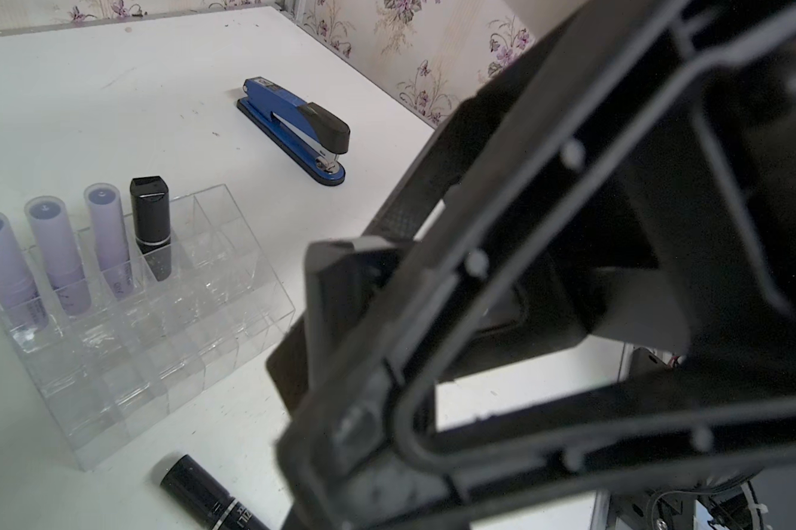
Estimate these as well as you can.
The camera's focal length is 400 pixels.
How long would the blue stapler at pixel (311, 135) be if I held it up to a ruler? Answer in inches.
Probably 5.3 in.
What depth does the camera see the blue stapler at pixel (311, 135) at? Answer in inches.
It's about 17.2 in away.
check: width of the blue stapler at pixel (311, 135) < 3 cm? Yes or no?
No.
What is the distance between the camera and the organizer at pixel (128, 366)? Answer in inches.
That's 10.5 in.
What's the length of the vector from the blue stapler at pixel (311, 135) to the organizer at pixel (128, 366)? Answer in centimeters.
27.3 cm
